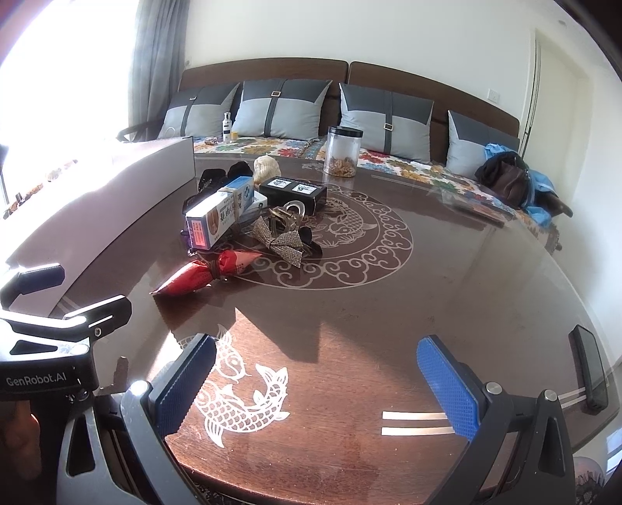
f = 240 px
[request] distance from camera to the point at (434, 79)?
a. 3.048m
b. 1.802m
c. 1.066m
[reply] c
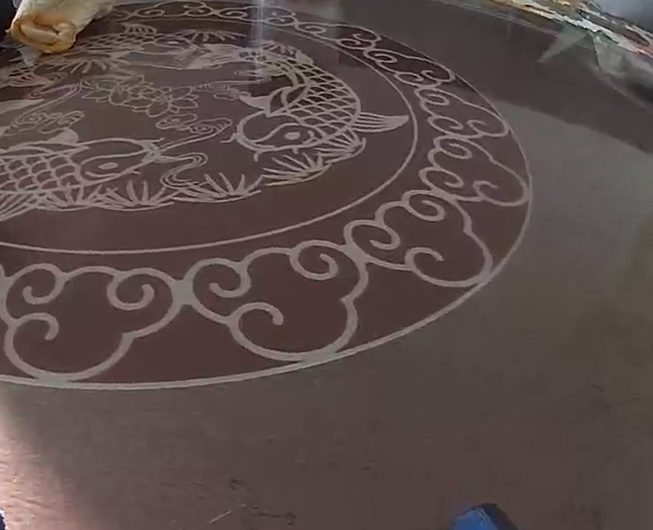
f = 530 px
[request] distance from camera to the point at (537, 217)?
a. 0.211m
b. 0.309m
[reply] a
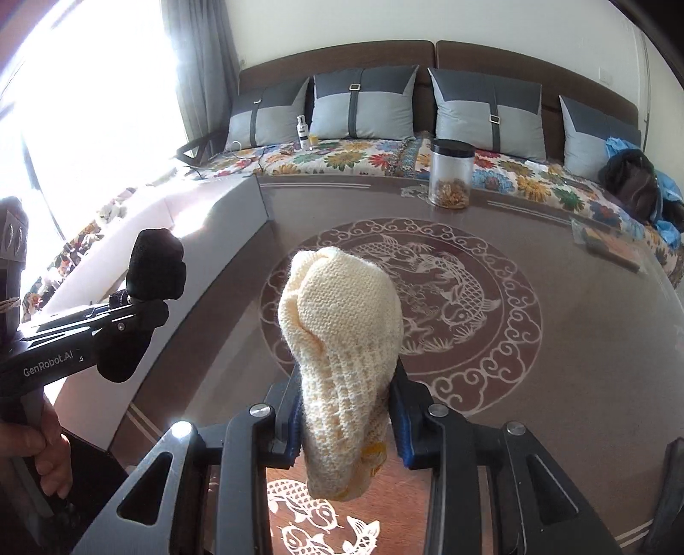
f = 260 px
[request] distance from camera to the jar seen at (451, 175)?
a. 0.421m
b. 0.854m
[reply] a
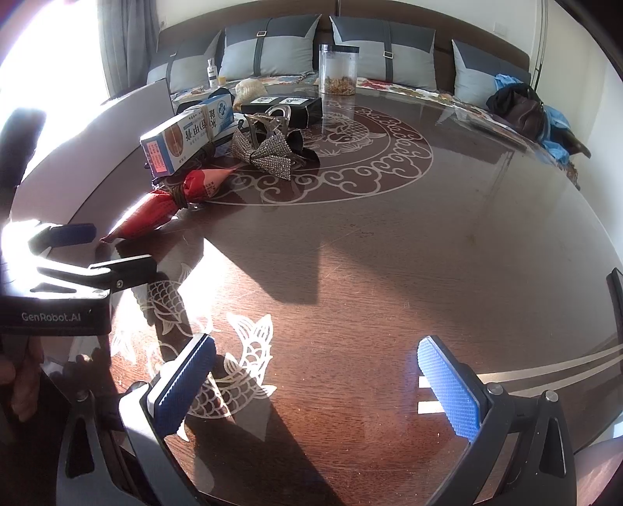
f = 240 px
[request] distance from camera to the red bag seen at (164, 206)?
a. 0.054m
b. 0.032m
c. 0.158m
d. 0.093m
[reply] c
